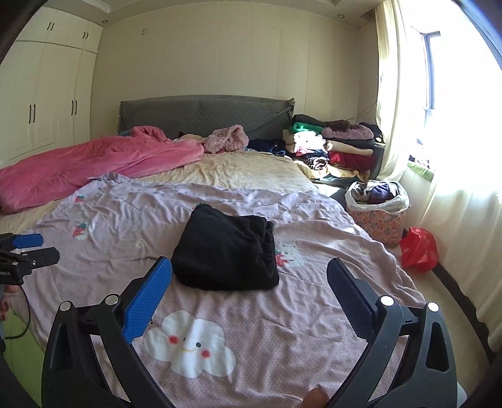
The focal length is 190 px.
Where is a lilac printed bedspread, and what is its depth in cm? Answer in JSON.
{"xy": [238, 317], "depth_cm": 26.8}
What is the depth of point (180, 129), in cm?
198.1
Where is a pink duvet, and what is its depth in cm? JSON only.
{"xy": [94, 166], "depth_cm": 76.3}
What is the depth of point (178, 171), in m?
1.06
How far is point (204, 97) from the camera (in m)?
1.97
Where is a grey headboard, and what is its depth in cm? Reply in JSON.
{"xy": [204, 115], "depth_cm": 196.1}
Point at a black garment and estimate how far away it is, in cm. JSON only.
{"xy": [227, 253], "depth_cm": 33.9}
